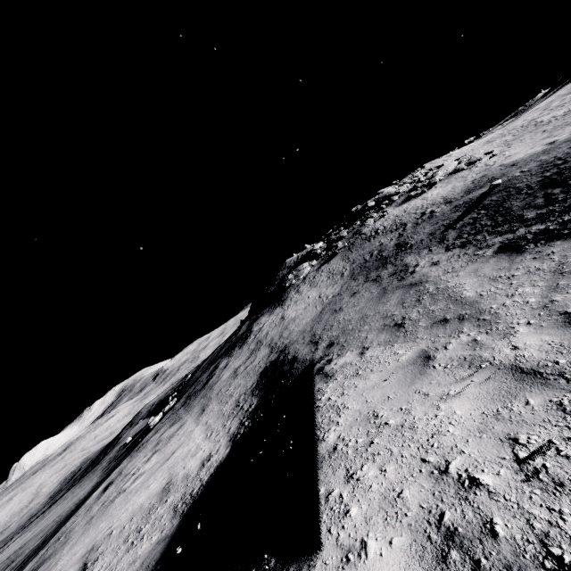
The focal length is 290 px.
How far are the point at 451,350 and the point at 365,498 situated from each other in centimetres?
284

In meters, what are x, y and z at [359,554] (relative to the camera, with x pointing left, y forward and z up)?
(-0.53, 2.03, -1.91)

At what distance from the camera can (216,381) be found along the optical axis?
14750 millimetres

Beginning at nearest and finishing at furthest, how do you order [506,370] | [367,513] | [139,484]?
1. [367,513]
2. [506,370]
3. [139,484]

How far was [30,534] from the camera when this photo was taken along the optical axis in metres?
17.1

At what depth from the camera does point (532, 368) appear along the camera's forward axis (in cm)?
303

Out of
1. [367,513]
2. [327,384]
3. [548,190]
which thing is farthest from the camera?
[548,190]

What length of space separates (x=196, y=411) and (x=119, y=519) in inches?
197

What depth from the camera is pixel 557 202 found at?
24.5ft

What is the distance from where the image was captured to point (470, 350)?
4.09m

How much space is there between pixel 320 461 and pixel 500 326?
10.9 feet

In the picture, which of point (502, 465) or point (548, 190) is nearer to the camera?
point (502, 465)

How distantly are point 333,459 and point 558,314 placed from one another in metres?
3.44

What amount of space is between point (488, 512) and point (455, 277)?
6047 mm

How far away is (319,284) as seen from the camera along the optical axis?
61.0ft

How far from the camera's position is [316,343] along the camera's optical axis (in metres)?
10.4

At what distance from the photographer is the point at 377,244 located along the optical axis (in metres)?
17.3

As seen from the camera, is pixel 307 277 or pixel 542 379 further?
pixel 307 277

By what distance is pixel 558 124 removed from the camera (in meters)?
15.5

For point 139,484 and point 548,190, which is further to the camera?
point 139,484

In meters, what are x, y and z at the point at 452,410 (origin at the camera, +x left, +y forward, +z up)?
(-1.76, 3.00, -1.32)

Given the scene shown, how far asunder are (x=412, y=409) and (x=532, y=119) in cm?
2914

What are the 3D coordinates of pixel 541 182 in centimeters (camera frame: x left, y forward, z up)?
(-823, 919, 332)
